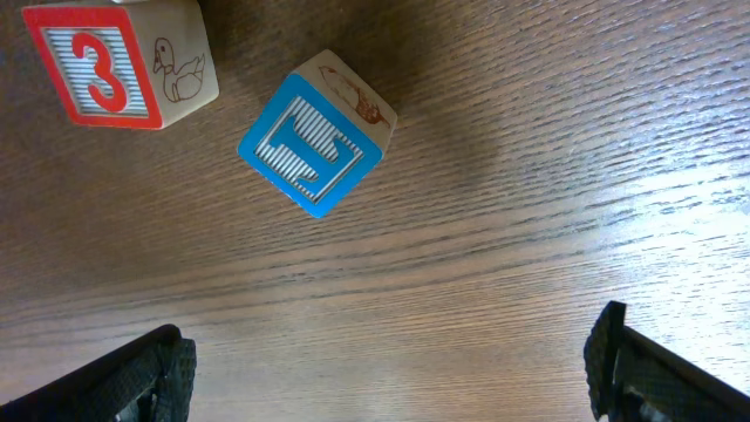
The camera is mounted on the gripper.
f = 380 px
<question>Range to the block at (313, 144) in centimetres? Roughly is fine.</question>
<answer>10 centimeters</answer>
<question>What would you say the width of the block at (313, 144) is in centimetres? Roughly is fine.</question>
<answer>3 centimeters</answer>
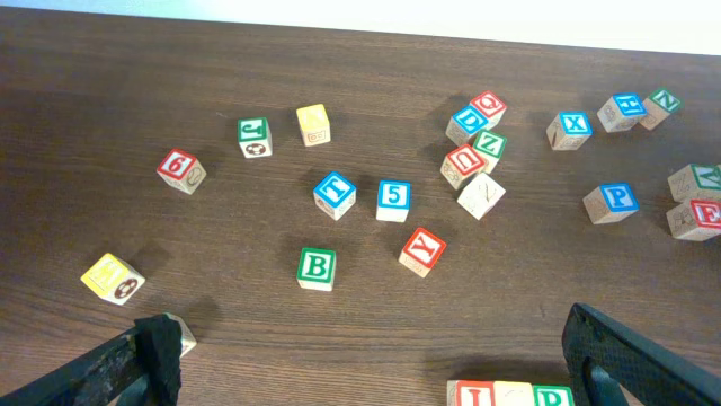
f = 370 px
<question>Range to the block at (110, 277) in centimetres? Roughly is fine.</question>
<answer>32 centimeters</answer>
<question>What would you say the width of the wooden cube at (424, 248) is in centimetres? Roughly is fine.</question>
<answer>3 centimeters</answer>
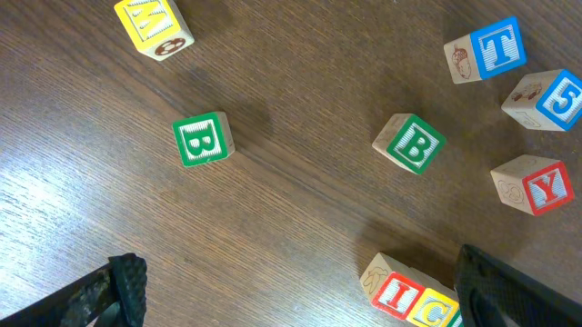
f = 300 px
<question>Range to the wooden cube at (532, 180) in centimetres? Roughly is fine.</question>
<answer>20 centimeters</answer>
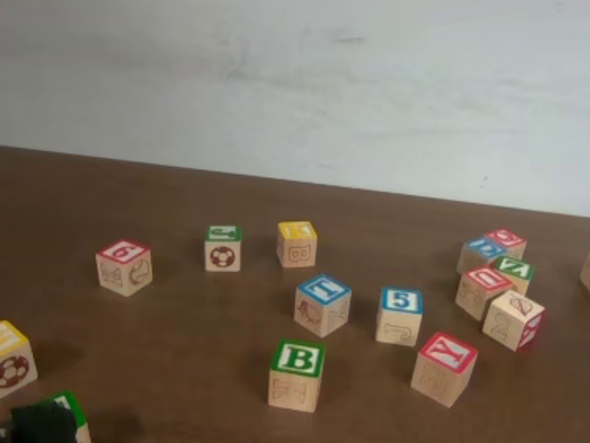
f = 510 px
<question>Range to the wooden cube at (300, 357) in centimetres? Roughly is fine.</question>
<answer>32 centimeters</answer>
